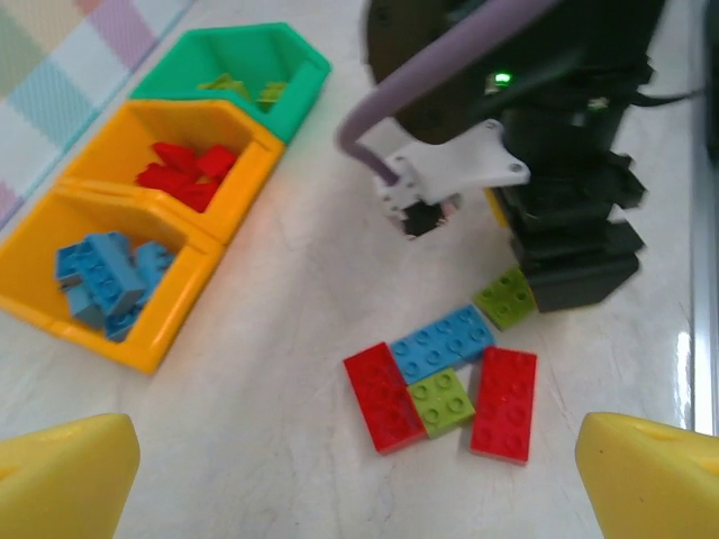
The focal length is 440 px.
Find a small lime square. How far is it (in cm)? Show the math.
Location: (439, 402)
Edges: (430, 377), (454, 428)
Size in pixels = √((454 - 430)² + (428 - 377)²) = 56 px
Real size ≈ 3.4 cm
Distance from the camera = focal length × real size / size in pixels = 440 × 3.4 / 56 = 26.7 cm
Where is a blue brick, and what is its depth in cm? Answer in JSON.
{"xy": [443, 343], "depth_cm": 29.0}
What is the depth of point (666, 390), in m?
0.26
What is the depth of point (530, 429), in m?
0.25
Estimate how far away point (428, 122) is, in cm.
16.2
